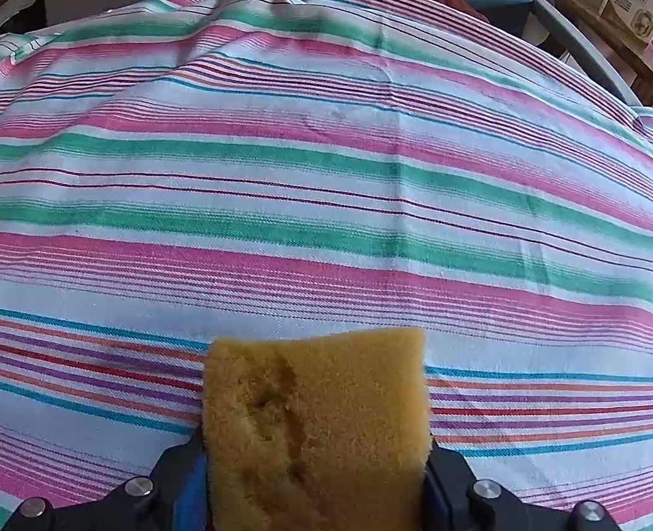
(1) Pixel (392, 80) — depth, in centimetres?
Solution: Around 22.5 centimetres
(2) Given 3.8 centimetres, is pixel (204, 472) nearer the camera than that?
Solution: No
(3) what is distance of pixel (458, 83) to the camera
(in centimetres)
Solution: Around 23.7 centimetres
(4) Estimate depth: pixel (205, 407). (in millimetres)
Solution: Around 92 millimetres
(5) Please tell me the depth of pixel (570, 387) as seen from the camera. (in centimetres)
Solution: Around 13.3 centimetres
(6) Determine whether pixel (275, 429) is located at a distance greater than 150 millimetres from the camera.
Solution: No
